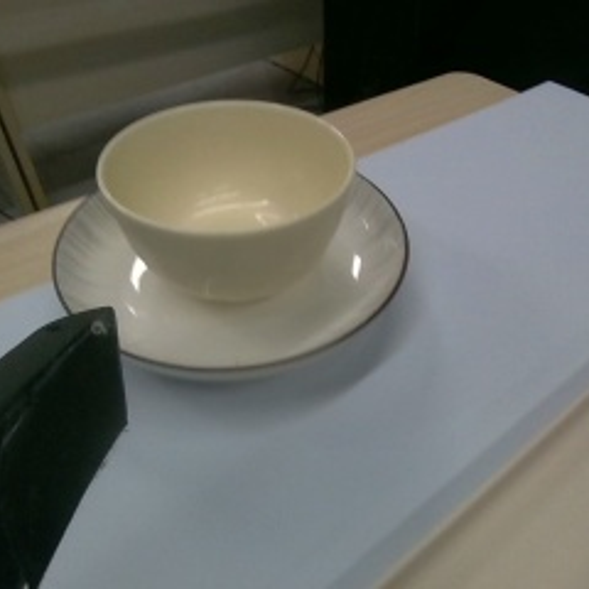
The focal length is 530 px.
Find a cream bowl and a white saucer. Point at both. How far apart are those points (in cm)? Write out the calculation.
Cream bowl: at (227, 173), depth: about 30.7 cm
White saucer: at (195, 337), depth: about 25.6 cm
Difference in the image plane: about 9.1 cm
Depth difference = 30.7 - 25.6 = 5.1 cm
Total distance = sqrt(difference in the image plane^2 + depth difference^2) = sqrt(9.1^2 + 5.1^2) = 10.4 cm
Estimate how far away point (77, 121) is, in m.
1.531
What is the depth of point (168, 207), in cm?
29.7
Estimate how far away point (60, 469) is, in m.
0.072
